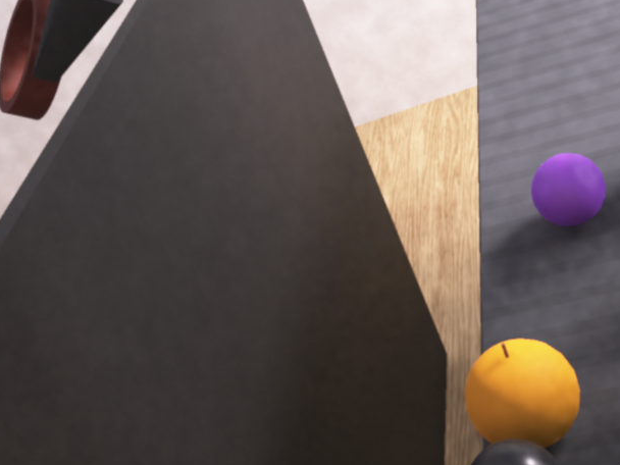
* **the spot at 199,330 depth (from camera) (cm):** 118.1
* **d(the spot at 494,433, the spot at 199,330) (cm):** 55.6
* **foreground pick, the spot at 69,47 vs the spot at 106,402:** spot at 69,47
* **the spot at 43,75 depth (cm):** 76.1
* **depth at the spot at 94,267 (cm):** 100.2
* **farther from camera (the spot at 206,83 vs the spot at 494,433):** spot at 206,83
